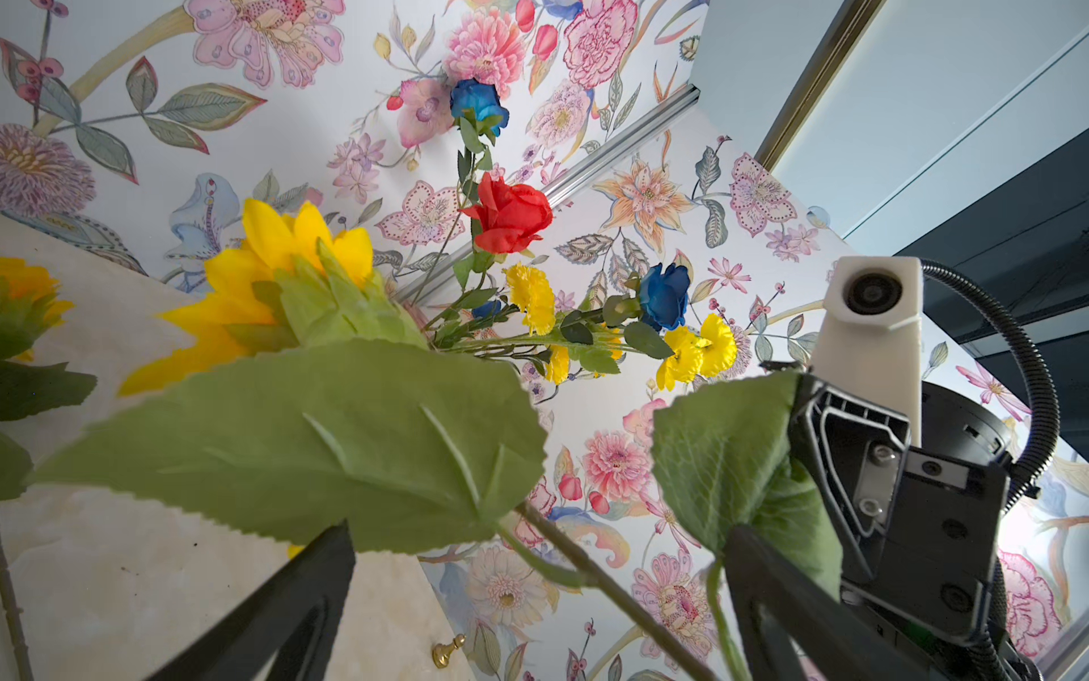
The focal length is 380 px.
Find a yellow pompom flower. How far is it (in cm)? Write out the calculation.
Pixel: (531, 291)
Edges: (517, 264), (547, 333)
Size in pixels = sqrt((547 - 517)^2 + (333 - 264)^2) = 75 px
Physical size: about 7.5 cm
Distance = focal length * physical size / size in pixels = 380 * 7.5 / 75 = 38.0 cm
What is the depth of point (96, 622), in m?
0.223
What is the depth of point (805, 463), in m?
0.122
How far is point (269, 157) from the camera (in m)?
0.438
